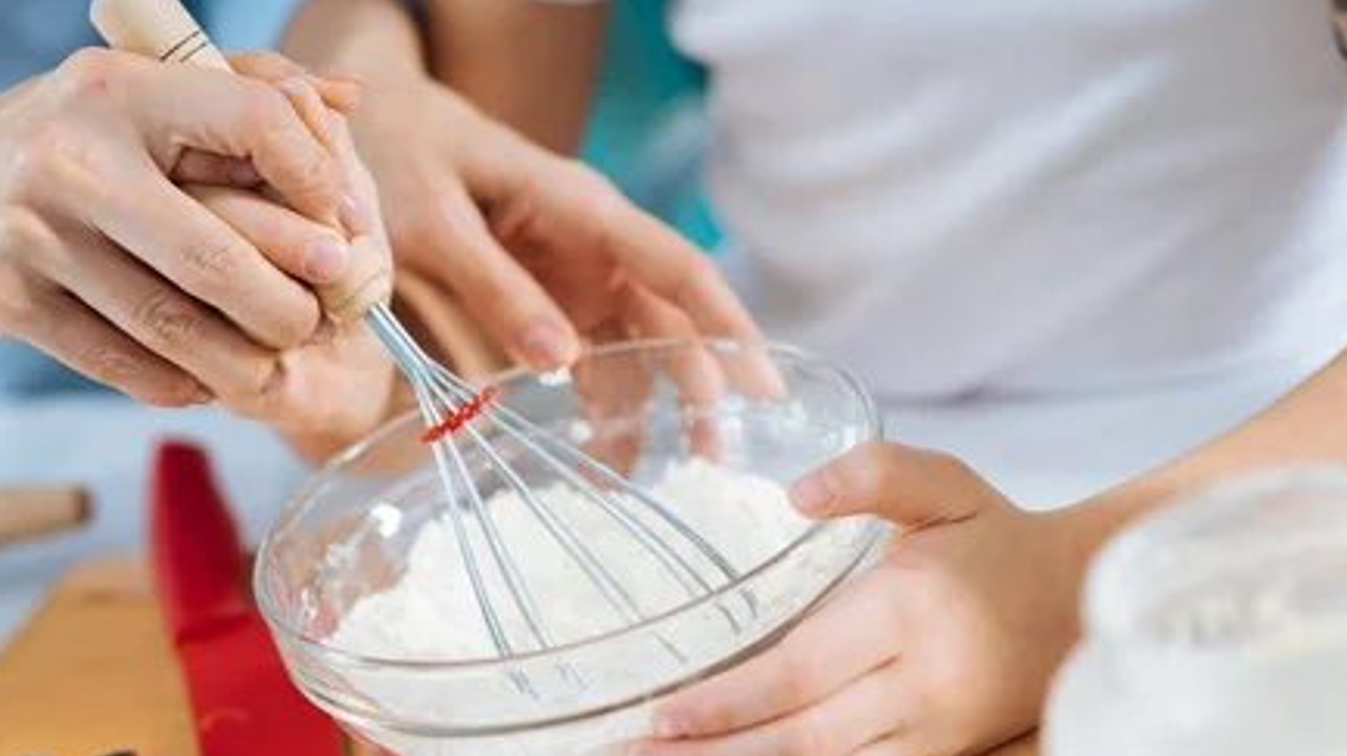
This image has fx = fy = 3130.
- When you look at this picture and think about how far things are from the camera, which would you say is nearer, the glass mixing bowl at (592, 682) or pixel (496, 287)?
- the glass mixing bowl at (592, 682)
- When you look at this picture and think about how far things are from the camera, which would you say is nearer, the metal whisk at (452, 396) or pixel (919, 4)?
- the metal whisk at (452, 396)
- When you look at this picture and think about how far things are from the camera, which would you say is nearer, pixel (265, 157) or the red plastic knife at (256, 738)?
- pixel (265, 157)
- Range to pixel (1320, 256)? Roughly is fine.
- 106 cm
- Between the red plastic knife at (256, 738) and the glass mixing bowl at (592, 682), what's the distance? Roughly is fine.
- 16 cm
